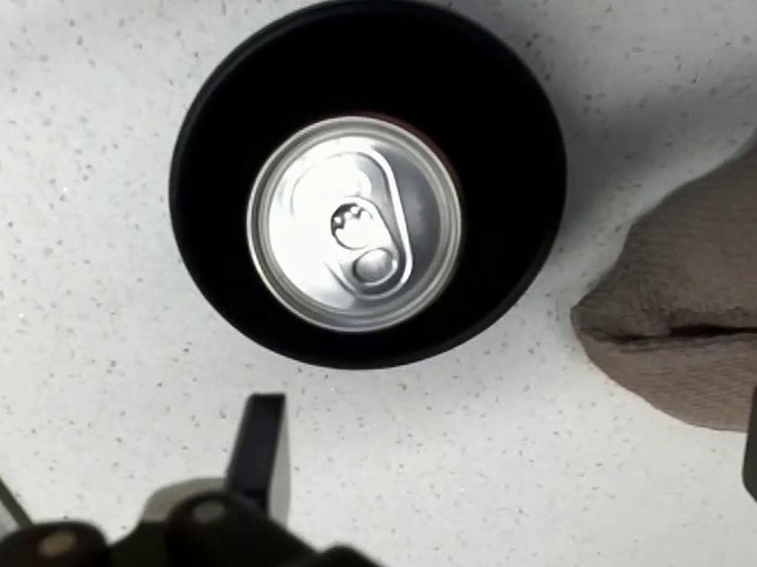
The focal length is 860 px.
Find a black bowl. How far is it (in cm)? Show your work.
Position in the image: (383, 57)
Opposite edges: (171, 182), (564, 182)
Size in the image = 564 - 171 = 393 px
Physical size ≈ 12.8 cm
Depth = focal length · physical size / size in the image = 860 · 12.8 / 393 = 28.0 cm
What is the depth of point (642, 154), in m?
0.323
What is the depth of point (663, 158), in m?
0.324
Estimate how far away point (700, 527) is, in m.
0.444
